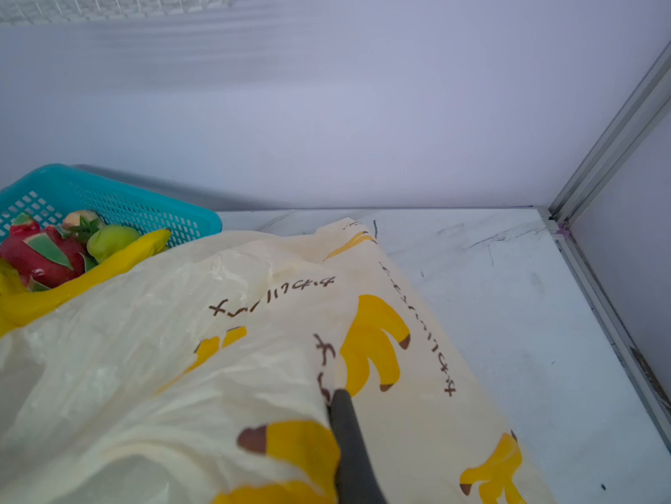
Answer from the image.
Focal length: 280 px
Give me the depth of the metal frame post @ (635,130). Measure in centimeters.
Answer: 37.4 cm
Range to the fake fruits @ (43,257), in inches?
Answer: 14.0 in
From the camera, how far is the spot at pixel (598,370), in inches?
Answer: 13.5 in
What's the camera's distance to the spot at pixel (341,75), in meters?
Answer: 0.351 m
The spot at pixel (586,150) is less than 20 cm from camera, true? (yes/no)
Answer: no
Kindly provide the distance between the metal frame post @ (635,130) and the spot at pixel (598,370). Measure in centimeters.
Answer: 29.1 cm
